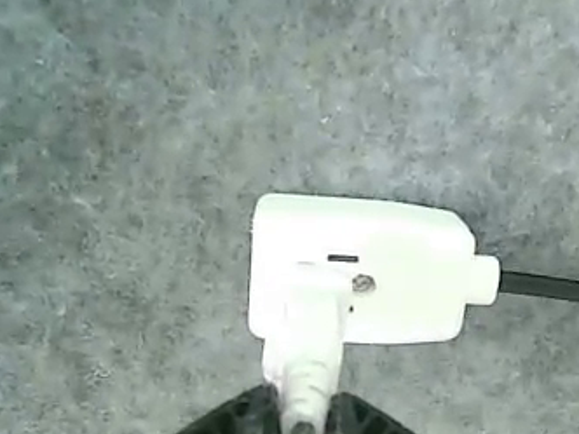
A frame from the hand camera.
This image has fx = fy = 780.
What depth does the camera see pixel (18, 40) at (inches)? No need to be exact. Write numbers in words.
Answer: seven inches
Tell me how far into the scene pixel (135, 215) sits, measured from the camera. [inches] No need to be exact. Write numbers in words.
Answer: eight inches
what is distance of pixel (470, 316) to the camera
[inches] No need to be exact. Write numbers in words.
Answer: eight inches
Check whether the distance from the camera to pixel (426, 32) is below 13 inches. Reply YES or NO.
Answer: YES
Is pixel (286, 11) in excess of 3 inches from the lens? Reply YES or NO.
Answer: YES
